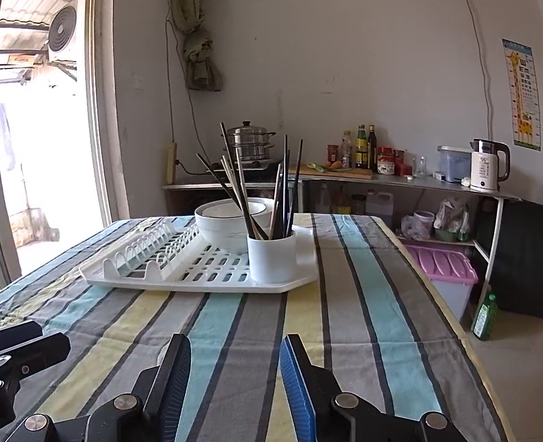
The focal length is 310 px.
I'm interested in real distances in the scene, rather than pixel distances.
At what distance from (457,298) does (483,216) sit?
22.42 inches

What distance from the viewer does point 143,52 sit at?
53.25 inches

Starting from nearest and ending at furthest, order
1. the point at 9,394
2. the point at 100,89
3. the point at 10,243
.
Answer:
1. the point at 9,394
2. the point at 10,243
3. the point at 100,89

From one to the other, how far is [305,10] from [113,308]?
1.97 metres

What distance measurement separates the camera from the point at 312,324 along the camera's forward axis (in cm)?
33.1

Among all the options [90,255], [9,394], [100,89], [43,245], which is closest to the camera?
[9,394]

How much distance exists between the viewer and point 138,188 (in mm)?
1438

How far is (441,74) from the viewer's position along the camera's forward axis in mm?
1454

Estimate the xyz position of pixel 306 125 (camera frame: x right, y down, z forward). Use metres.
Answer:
(0.218, -0.582, 1.791)

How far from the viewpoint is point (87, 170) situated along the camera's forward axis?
1.34m

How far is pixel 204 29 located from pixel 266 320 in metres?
2.05

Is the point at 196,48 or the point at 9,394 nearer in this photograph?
the point at 9,394

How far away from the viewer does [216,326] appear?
0.33 metres

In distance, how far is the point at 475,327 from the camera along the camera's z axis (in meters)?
1.27

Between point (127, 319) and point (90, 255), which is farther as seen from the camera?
point (90, 255)

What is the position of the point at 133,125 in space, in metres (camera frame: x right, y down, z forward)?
(-0.667, -0.498, 1.363)

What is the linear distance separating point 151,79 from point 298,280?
1.51 metres

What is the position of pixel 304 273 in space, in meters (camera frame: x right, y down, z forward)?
(0.046, 0.072, 0.417)

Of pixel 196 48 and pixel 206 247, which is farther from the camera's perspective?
pixel 196 48

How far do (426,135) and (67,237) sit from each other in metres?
3.24

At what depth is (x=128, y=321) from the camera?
0.33 meters

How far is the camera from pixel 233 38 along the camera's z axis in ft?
5.74

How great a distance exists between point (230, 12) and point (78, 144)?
1295 mm
